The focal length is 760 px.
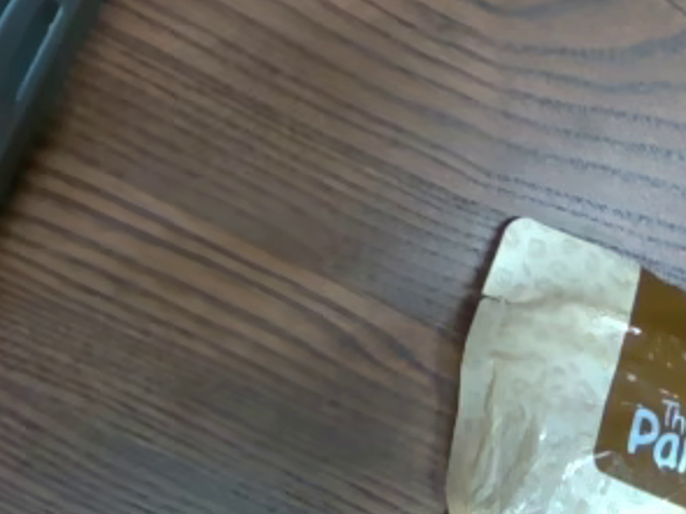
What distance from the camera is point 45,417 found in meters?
0.245

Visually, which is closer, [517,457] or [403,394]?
[517,457]

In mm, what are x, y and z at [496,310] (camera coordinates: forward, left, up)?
(220, -46, -16)

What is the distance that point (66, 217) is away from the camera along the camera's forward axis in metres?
0.242

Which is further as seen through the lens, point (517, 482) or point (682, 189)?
point (682, 189)

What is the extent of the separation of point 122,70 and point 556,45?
5.14 inches

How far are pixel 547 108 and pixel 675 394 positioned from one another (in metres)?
0.095

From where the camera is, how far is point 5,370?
9.66 inches

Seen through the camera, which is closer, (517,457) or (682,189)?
(517,457)

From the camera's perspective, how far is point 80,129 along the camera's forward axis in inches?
9.50

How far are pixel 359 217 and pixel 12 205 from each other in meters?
0.102

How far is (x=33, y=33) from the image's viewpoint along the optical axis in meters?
0.209

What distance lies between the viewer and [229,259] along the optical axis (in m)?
0.239

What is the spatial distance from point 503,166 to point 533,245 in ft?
0.087

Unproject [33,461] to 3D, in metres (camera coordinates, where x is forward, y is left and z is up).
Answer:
(0.246, 0.093, -0.063)

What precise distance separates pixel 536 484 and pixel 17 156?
0.174 metres

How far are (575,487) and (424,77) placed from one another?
0.129m

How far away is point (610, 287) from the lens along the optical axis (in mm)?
218

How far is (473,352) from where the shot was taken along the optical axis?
0.216 metres

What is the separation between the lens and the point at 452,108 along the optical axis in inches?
9.13

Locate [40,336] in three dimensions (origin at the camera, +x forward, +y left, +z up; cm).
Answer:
(24.4, 8.9, -2.4)
